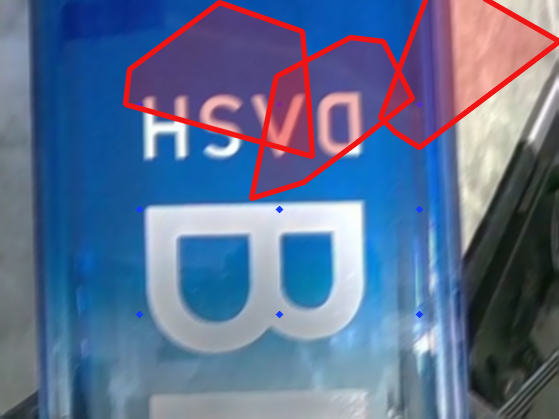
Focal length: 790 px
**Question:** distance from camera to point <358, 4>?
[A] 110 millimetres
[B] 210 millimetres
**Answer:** [A]

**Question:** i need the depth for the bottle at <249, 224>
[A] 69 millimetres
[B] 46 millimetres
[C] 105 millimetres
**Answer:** [C]

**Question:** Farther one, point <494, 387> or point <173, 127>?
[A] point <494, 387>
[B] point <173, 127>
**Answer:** [A]

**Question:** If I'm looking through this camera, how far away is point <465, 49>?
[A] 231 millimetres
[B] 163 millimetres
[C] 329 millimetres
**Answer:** [C]

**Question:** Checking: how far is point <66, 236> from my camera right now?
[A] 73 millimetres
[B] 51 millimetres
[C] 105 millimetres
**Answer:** [C]

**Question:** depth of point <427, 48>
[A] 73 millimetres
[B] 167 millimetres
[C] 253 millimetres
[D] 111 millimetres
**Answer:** [D]

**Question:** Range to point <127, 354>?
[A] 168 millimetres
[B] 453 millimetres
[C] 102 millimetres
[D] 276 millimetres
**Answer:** [C]

